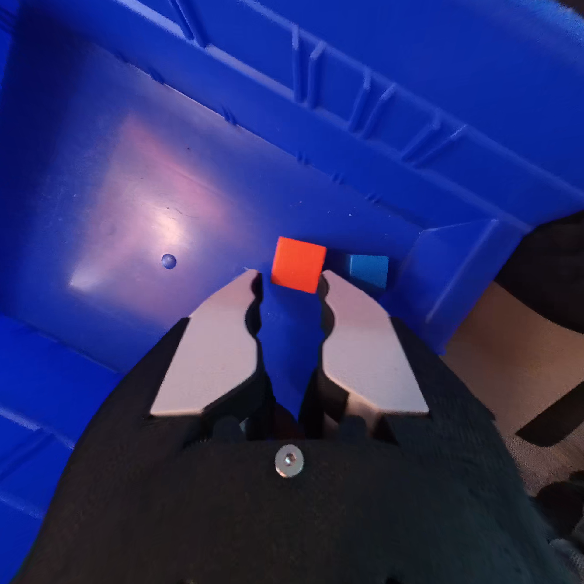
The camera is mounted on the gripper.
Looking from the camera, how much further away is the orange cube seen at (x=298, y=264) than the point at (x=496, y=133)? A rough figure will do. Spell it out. Seven centimetres.
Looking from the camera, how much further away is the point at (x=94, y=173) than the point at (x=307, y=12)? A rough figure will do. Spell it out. Nine centimetres.
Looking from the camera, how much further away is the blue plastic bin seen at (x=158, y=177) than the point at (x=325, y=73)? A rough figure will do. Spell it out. Seven centimetres.
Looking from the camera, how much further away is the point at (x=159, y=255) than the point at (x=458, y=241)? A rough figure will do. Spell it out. Four centimetres.
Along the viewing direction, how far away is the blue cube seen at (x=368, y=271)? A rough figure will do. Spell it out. Thirteen centimetres.
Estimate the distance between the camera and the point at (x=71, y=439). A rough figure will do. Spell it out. Thirteen centimetres.
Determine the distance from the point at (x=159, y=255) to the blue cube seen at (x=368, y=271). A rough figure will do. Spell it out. Thirteen centimetres.
